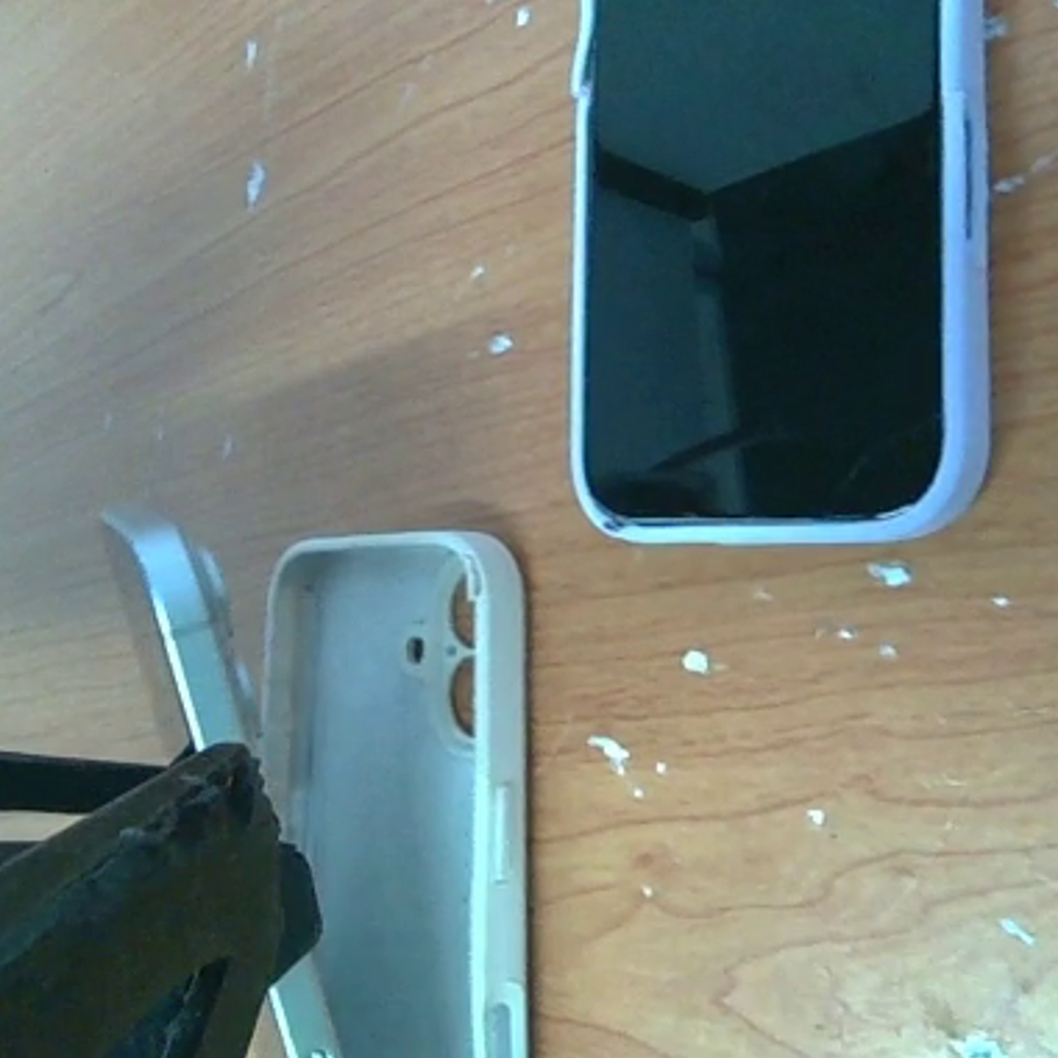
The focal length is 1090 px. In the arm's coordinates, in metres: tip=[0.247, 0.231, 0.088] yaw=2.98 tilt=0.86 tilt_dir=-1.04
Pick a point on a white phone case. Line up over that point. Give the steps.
White phone case: pixel (961, 474)
Where the gripper would land: (1023, 719)
Error right in the picture: about -0.003 m
Error up in the picture: about 0.035 m
Picture right, in the arm's axes = (cos(yaw), sin(yaw)) = (cos(2.98), sin(2.98)) = (-0.987, 0.161)
Picture up, in the arm's axes = (-sin(yaw), cos(yaw)) = (-0.161, -0.987)
Move = error right * picture right + error up * picture up = -0.003 * (-0.987, 0.161) + 0.035 * (-0.161, -0.987) = (-0.003, -0.035) m
New position = tip + move = (0.247, 0.231) + (-0.003, -0.035) = (0.244, 0.196) m
Length of the move = sqrt((-0.003)^2 + (-0.035)^2) = 0.035 m
Already lined up (within 0.02 m)? 0.035 >= 0.02, so no
